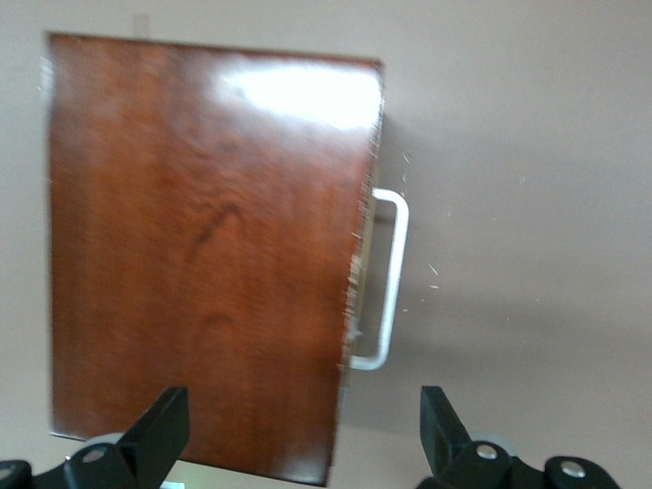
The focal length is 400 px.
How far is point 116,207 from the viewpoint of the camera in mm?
314

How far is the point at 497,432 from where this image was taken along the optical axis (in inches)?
20.70

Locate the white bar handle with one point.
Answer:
(393, 280)

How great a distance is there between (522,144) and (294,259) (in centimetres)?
32.9

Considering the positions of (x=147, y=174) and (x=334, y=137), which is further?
(x=147, y=174)

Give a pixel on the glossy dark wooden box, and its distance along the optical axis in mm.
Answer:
(204, 265), 313 mm

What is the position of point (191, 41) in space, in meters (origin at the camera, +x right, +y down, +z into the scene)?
(-0.175, -0.263, 0.495)

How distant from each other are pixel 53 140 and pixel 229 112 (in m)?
0.149

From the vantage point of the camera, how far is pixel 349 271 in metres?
0.300

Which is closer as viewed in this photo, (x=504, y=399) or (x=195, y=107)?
(x=195, y=107)

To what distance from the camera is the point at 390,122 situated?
0.479 meters

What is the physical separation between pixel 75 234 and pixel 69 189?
37 mm

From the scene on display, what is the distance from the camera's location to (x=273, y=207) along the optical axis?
299 millimetres

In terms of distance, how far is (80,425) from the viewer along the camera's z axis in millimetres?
353

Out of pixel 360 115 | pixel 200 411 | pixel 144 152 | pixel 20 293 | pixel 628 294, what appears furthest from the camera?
pixel 20 293

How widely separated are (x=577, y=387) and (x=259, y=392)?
42.1cm

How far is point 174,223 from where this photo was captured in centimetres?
31.0

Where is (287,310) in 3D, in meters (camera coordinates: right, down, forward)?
(-0.033, 0.048, 0.311)

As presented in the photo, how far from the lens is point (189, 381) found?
1.089 feet
